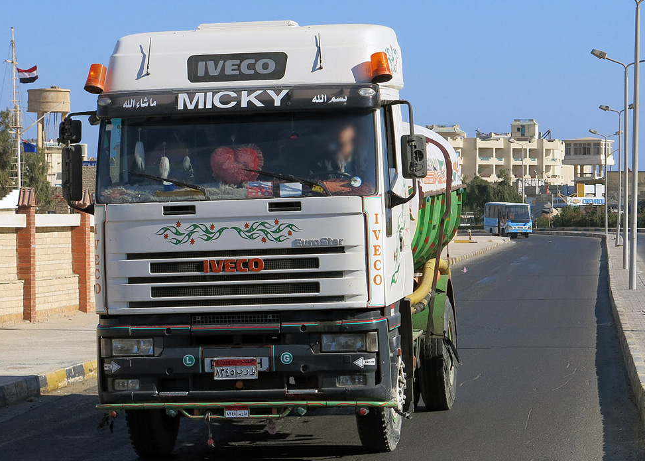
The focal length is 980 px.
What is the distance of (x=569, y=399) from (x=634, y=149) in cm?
1553

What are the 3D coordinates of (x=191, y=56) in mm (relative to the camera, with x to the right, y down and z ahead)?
(-992, -1325, 7409)

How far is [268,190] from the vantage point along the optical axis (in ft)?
22.9

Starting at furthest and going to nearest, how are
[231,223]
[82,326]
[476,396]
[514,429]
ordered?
[82,326] > [476,396] > [514,429] > [231,223]

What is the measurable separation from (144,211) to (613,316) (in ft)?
48.3

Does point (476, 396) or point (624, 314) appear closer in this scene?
point (476, 396)

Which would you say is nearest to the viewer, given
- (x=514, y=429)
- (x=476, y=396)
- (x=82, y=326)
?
(x=514, y=429)

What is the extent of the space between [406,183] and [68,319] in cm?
1214

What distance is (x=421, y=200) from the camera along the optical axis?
30.0 ft

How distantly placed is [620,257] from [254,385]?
128 feet

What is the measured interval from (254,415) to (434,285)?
3.09m

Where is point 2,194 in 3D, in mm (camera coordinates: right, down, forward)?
(-19265, -2154, 58501)

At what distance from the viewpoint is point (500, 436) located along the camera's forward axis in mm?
8393

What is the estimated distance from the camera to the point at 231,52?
291 inches

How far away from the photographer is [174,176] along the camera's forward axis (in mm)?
7098

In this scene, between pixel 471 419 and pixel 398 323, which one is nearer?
pixel 398 323

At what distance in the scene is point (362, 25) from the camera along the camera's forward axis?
24.9 feet

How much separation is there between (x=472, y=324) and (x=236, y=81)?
484 inches

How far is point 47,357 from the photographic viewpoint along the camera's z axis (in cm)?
1311

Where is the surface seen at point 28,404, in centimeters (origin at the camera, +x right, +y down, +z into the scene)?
(-319, 189, 1055)

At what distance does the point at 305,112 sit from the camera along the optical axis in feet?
23.5

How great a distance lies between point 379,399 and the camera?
692 centimetres
